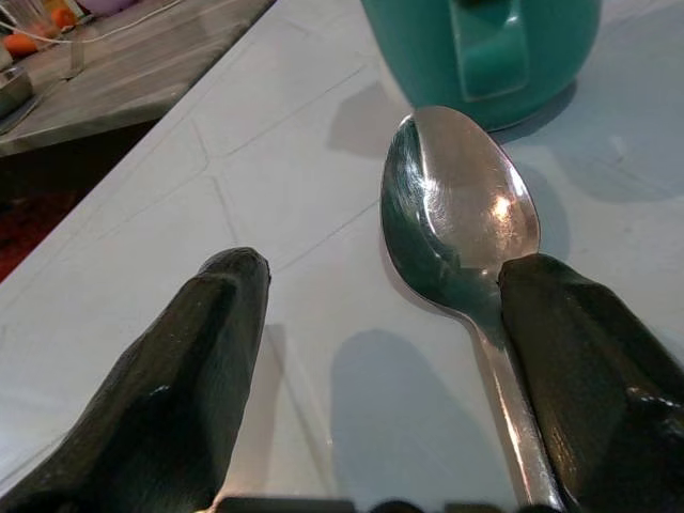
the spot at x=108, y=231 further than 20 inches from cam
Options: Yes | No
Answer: No
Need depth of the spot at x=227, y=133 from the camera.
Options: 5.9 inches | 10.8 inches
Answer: 10.8 inches
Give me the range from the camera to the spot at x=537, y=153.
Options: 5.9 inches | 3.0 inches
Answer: 5.9 inches
